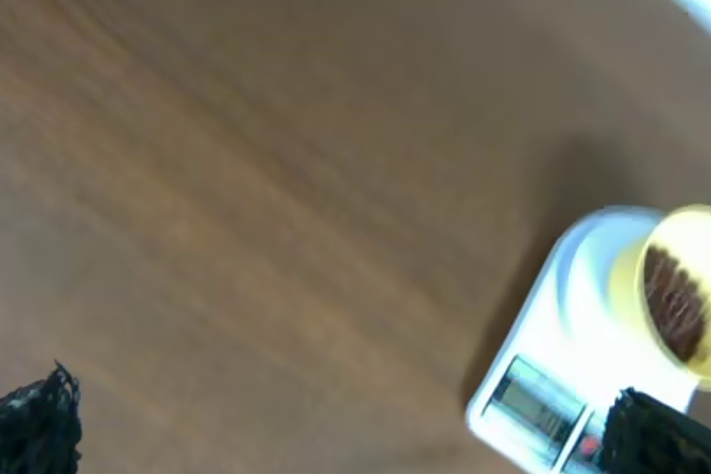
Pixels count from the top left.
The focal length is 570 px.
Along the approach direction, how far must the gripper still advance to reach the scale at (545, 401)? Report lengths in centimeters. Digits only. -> 23.4
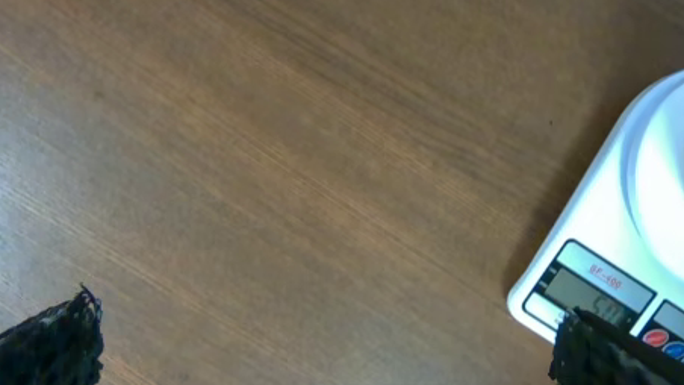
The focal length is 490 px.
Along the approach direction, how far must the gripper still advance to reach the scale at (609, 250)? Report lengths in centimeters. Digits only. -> 18.1
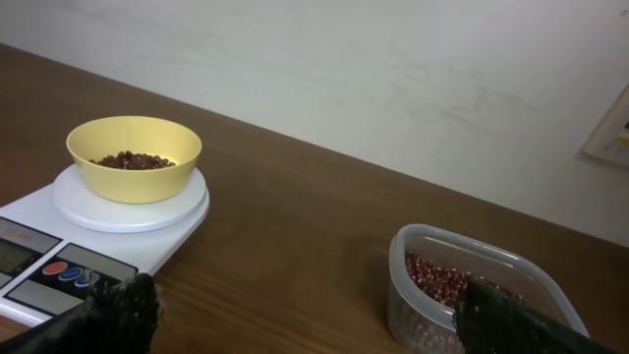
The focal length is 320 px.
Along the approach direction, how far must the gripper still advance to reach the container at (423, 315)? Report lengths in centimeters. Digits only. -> 10.4
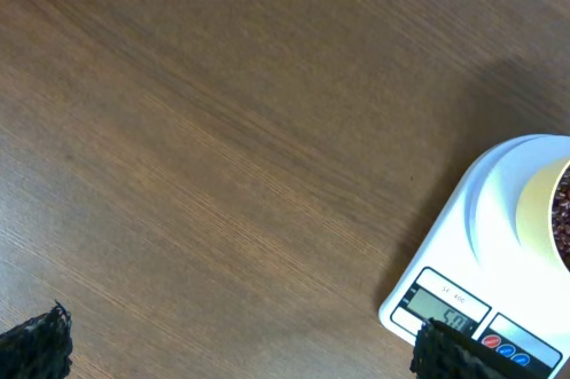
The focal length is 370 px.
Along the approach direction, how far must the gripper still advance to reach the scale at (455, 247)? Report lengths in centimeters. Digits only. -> 19.1
